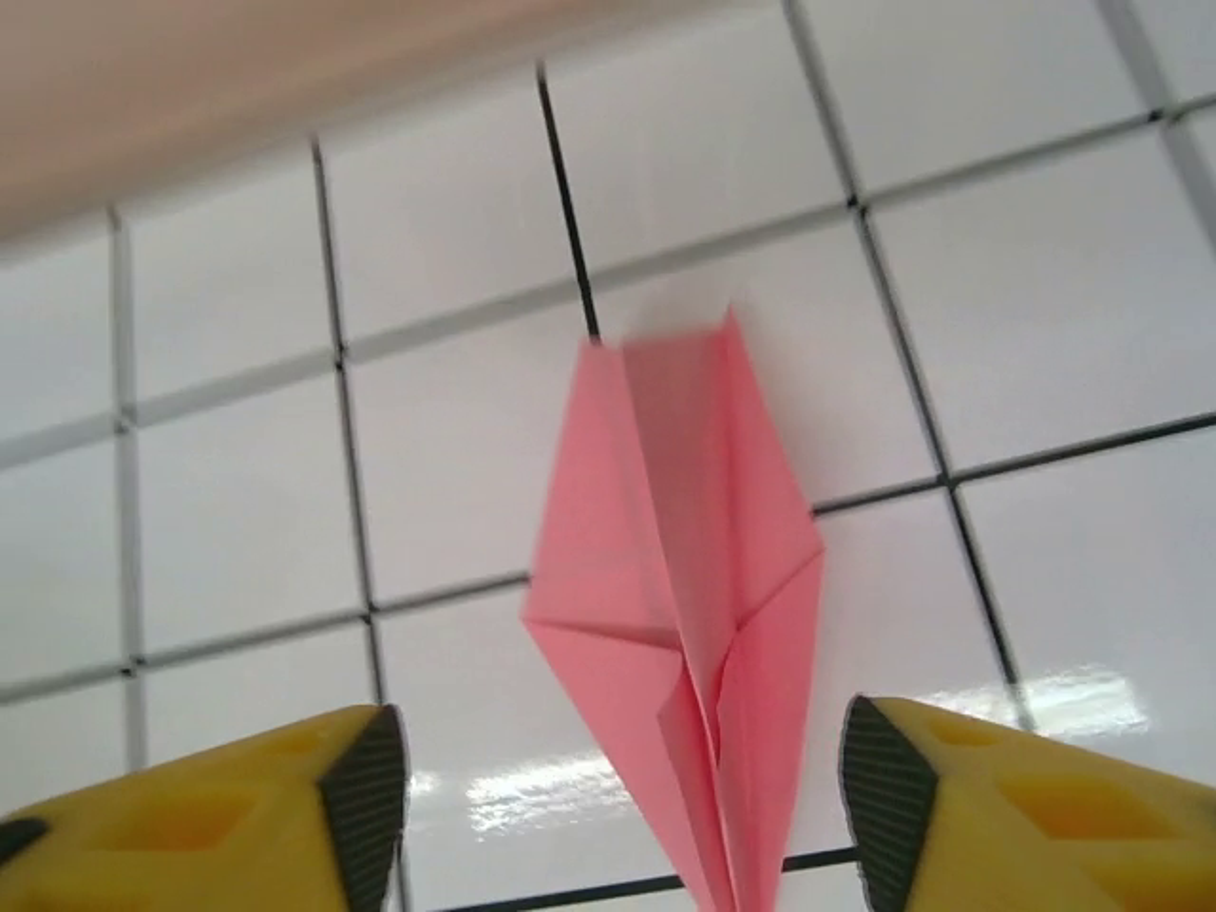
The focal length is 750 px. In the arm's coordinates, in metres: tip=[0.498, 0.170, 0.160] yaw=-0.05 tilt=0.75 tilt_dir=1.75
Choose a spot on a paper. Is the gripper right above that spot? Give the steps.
Paper: pixel (673, 599)
Going straight down, the gripper lands at: (717, 698)
Gap right in the picture ~ -0.010 m
Gap up in the picture ~ 0.028 m
Picture right, in the arm's axes = (cos(yaw), sin(yaw)) = (cos(-0.05), sin(-0.05)) = (0.999, -0.050)
Picture up, in the arm's axes = (-sin(yaw), cos(yaw)) = (0.050, 0.999)
Move = gap right * picture right + gap up * picture up = -0.010 * (0.999, -0.050) + 0.028 * (0.050, 0.999) = (-0.009, 0.028) m
New position = tip + move = (0.498, 0.170) + (-0.009, 0.028) = (0.489, 0.198) m
Length of the move = sqrt((-0.009)**2 + 0.028**2) = 0.029 m
Lined up (within 0.02 m)? 0.029 >= 0.02, so no
